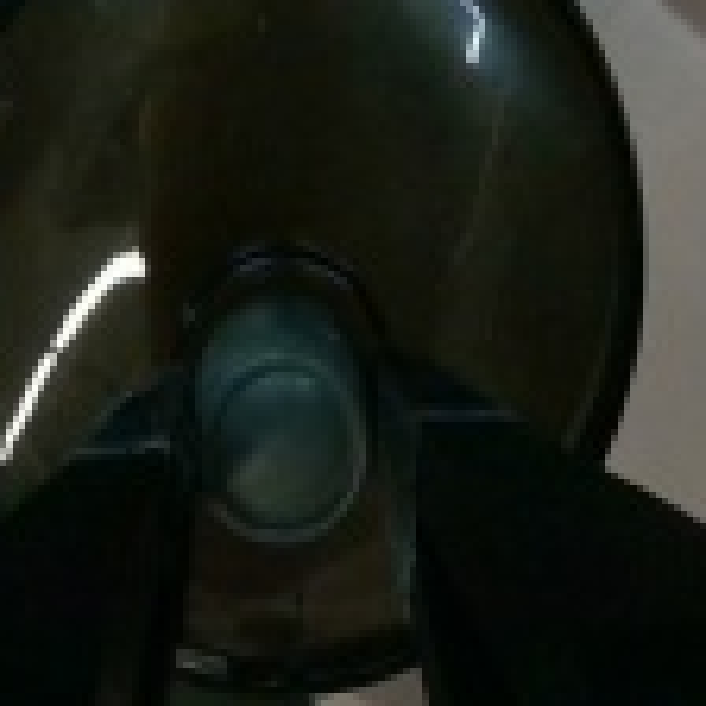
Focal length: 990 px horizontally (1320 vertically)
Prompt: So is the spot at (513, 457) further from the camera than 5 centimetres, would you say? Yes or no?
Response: yes

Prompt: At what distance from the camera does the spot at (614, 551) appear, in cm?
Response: 9.0 centimetres

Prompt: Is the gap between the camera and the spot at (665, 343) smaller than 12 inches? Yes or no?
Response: yes

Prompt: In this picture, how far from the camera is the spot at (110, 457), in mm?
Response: 109 millimetres

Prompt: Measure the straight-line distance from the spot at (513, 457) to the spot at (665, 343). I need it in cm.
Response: 13.0 centimetres

